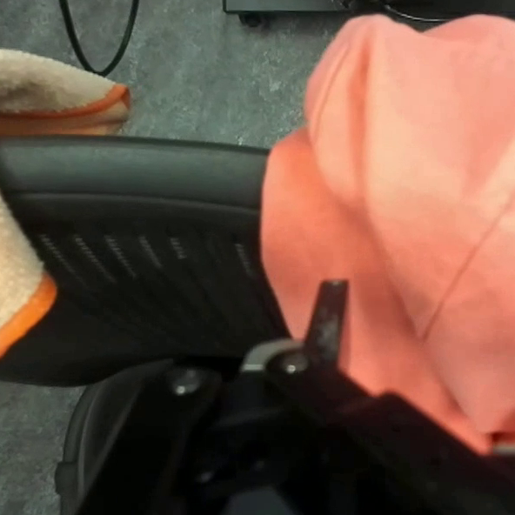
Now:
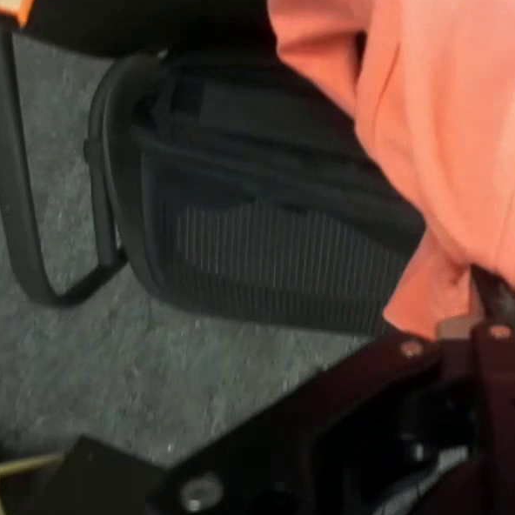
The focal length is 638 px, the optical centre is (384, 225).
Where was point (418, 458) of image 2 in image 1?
on the gripper
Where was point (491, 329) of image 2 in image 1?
on the gripper
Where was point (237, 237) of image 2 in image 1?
out of view
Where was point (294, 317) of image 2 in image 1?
out of view
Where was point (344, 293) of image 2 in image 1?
out of view
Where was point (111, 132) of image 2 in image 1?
[89, 453]
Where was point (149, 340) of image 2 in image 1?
out of view
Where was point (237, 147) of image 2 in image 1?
out of view
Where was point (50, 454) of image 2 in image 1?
out of view
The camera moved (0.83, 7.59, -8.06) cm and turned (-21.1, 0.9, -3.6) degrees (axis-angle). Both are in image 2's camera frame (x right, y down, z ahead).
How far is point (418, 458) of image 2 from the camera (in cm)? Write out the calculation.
Same point in image 1: it moves with the camera, so can't triangulate
Estimated depth ≈ 12.2 cm
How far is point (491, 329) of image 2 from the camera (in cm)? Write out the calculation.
Same point in image 1: it moves with the camera, so can't triangulate
Estimated depth ≈ 12.7 cm
